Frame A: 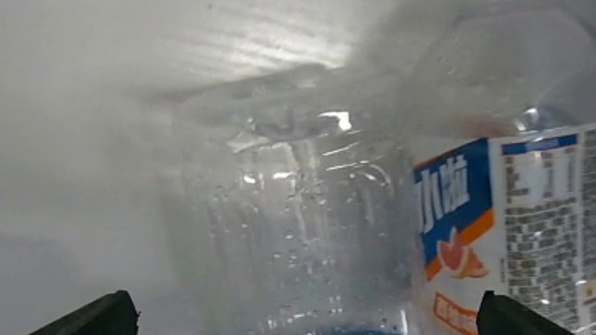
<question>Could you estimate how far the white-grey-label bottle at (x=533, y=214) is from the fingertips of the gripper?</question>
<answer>~66 millimetres</answer>
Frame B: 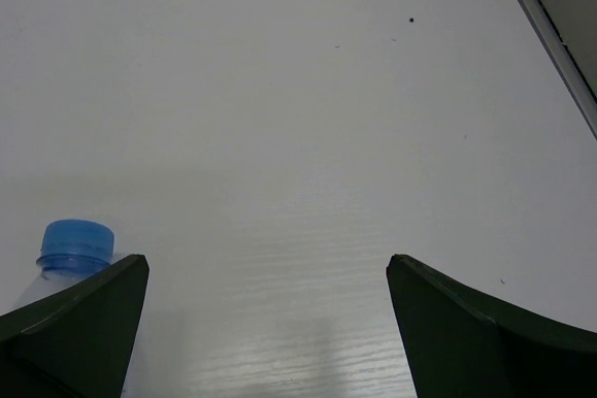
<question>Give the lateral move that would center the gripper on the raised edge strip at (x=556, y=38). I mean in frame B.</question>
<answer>right by 241 millimetres</answer>
